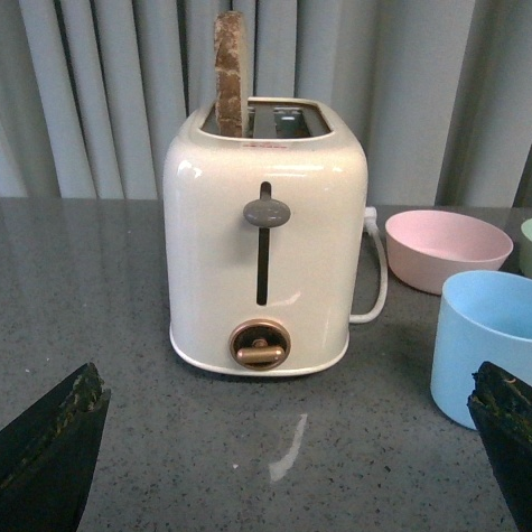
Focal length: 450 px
Relative to the end effector, the speckled cup at (501, 346) falls on the right.
The along-axis distance from the fingertips to the speckled cup at (501, 346) works out to 10.9 centimeters.
